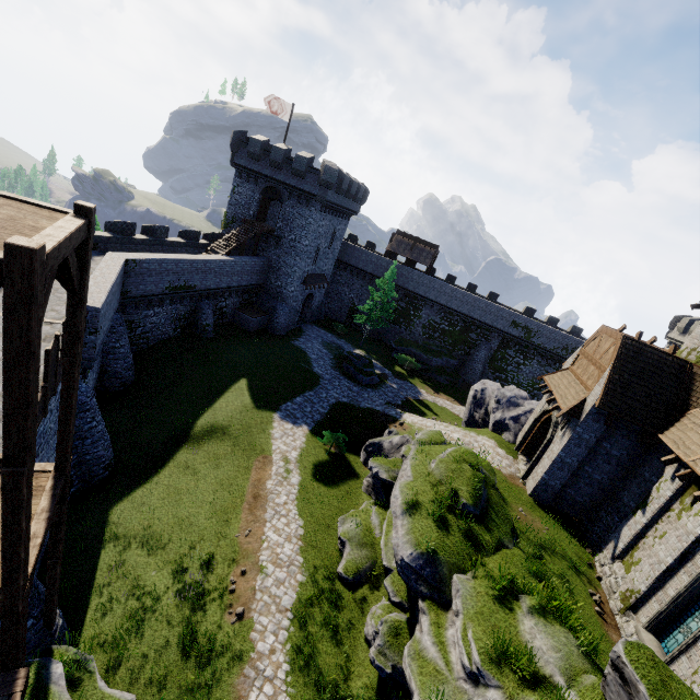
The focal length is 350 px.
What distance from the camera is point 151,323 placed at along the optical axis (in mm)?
26031

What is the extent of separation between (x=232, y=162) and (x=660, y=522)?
4068 centimetres

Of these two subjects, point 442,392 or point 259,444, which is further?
point 442,392

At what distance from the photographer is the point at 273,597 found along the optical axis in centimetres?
1325

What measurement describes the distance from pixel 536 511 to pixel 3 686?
18.9 meters

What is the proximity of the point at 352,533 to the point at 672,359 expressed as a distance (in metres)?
16.8

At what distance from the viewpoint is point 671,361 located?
16.2m

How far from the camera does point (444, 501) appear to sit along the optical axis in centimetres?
1445

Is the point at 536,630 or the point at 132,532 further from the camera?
the point at 132,532

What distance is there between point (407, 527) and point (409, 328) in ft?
119

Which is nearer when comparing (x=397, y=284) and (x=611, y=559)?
(x=611, y=559)

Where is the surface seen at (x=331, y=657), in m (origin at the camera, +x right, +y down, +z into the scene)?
(-0.62, 10.66, 12.12)

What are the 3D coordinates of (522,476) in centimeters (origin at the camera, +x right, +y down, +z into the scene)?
(961, 705, 1953)

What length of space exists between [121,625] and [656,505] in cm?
2020

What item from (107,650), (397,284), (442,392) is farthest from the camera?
(397,284)

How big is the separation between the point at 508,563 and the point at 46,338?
63.0 feet

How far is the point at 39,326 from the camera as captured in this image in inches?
164

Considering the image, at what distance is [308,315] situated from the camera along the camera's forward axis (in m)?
43.7

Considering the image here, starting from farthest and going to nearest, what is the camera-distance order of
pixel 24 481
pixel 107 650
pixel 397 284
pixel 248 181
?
pixel 397 284 > pixel 248 181 > pixel 107 650 > pixel 24 481

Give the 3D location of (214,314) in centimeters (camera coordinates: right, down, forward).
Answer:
(-1258, -331, 3259)

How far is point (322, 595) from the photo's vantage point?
1391 centimetres

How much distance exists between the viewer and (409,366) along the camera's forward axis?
135 feet

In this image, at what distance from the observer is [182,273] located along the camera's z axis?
25.9m
